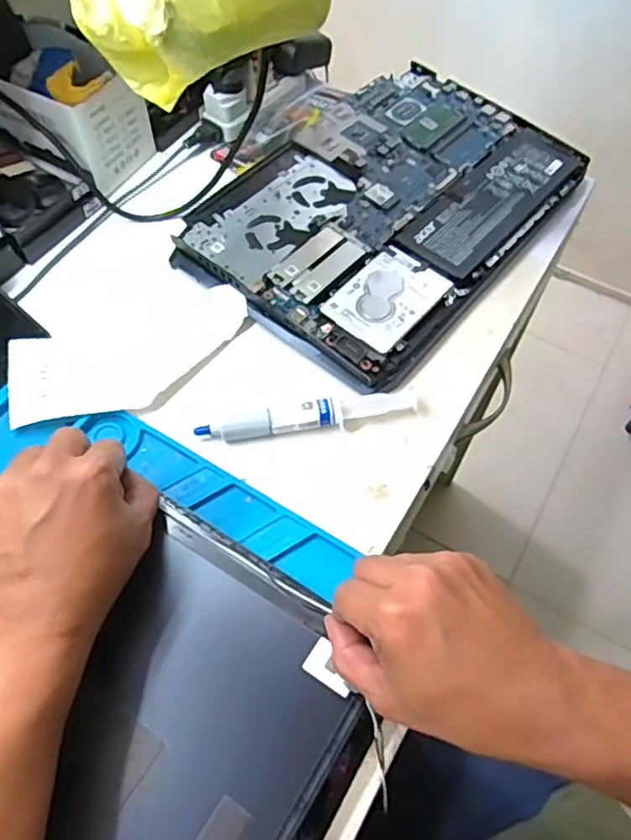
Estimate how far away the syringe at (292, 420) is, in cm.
46.0
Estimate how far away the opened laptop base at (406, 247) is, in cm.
57.6
